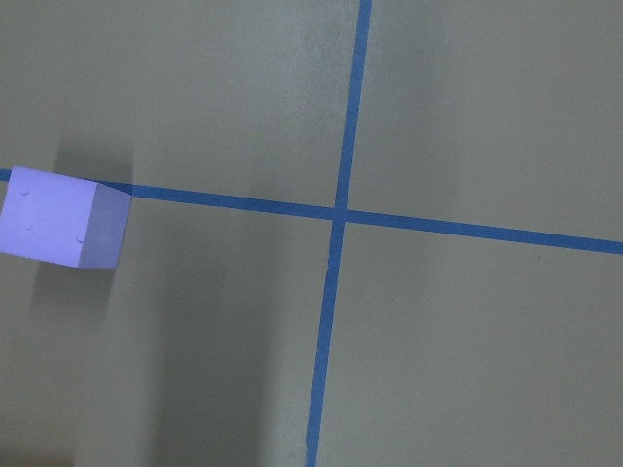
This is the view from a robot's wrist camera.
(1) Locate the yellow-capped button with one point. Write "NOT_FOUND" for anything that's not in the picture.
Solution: NOT_FOUND
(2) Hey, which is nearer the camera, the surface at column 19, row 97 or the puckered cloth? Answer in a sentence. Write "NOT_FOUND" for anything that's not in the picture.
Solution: NOT_FOUND
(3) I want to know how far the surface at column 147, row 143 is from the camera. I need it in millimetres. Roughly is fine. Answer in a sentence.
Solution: It's about 373 mm away.
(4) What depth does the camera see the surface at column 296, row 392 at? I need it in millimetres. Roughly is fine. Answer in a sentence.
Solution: The camera is 354 mm from the surface at column 296, row 392.
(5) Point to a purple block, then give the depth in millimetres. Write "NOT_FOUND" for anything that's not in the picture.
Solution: column 63, row 220, 306 mm
